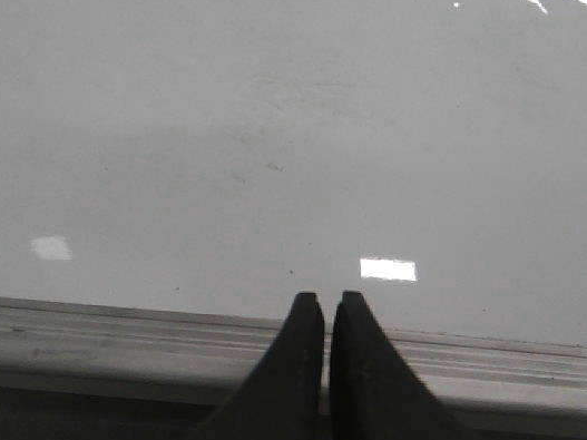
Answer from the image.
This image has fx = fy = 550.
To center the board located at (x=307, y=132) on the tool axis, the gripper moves 0.6 centimetres to the left and 2.2 centimetres up.
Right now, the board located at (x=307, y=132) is 8.0 centimetres from the gripper tips.
